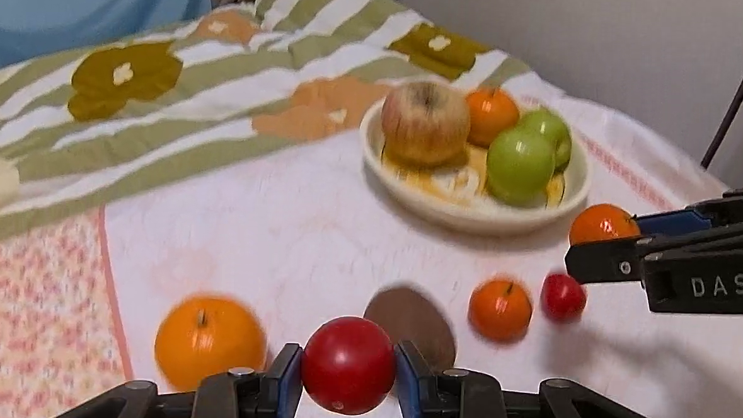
When the wrist drifts right in the image from above the small red fruit @ (563, 298), is it going away from or toward the tangerine @ (209, 335)?
away from
Supposing the image were spun a quarter turn four times, would the tangerine @ (209, 335) lie to the right or left of the small red fruit @ (563, 298)?
left
